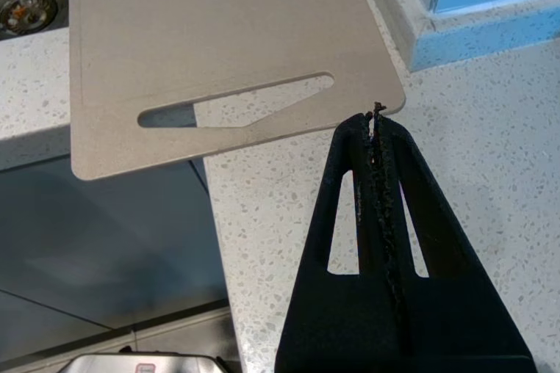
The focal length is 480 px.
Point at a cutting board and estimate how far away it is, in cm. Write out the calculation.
Location: (220, 7)
Opposite edges: (70, 30), (377, 27)
Span in pixels = sqrt((377 - 70)^2 + (30 - 27)^2) = 307 px
Actual span: about 25.5 cm
Distance from the camera = focal length * actual span / span in pixels = 480 * 25.5 / 307 = 39.9 cm
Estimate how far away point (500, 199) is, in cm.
33.1
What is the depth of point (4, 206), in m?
0.435
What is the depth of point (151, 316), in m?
1.002
